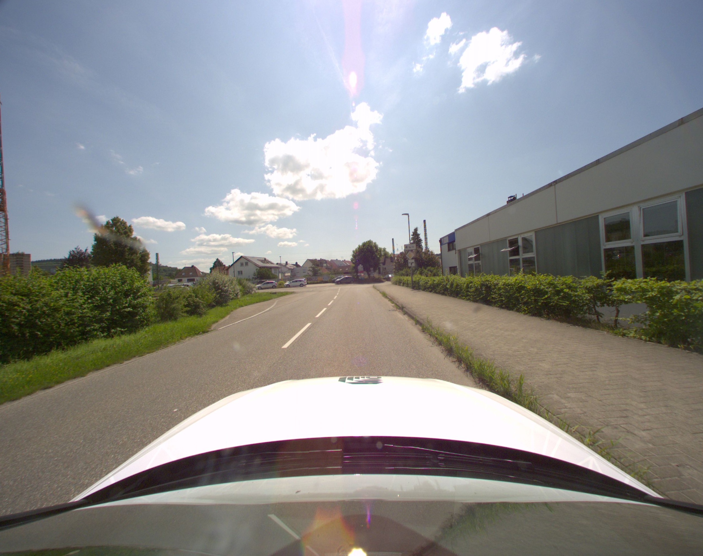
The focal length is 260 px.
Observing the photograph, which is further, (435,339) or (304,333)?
(304,333)

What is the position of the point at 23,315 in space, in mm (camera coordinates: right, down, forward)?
(-7878, 899, 6229)

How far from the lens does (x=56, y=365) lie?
554 centimetres

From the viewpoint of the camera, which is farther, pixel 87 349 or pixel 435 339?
pixel 87 349

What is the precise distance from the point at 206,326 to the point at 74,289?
3939 mm

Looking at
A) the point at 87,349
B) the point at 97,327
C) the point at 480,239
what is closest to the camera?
the point at 87,349

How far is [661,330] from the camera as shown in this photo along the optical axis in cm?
418

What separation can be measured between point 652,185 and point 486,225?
8.44m

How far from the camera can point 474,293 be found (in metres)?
10.6

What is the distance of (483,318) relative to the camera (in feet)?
23.8

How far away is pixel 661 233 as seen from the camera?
21.0ft

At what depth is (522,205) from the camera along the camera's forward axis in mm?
11554

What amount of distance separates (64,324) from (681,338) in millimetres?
13498

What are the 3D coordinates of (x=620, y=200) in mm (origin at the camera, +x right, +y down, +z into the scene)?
(7264, -2061, 7237)

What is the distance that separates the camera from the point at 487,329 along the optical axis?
6.04 metres

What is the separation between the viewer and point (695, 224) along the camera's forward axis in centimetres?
573

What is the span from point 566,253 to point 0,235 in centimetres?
5503

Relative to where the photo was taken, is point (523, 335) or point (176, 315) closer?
point (523, 335)

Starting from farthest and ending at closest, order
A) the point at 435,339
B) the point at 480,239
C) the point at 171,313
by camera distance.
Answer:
the point at 480,239
the point at 171,313
the point at 435,339

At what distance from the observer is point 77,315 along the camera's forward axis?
7.59m

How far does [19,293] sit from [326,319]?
804 centimetres

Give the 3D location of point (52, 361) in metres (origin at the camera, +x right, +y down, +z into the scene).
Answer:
(-7.07, 1.95, 6.11)

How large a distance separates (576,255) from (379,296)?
12.2 meters
